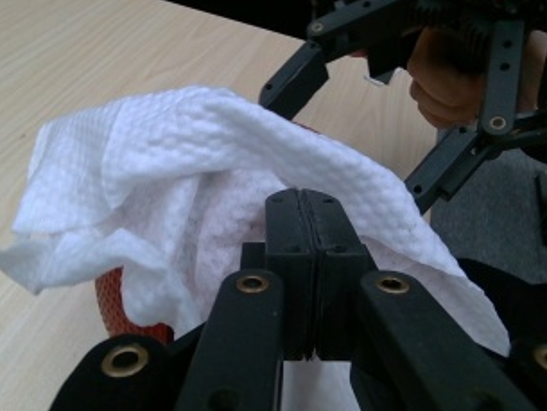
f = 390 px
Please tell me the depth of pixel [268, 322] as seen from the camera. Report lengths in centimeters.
I'd say 6.2 cm.
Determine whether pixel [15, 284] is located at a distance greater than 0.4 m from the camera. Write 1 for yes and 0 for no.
0
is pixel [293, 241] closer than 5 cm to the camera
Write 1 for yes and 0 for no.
0
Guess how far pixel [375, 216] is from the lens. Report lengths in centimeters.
Approximately 10.7 cm.
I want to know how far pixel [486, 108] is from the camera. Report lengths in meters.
I'd estimate 0.143 m.
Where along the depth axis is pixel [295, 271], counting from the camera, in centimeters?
It's about 8.0 cm away.
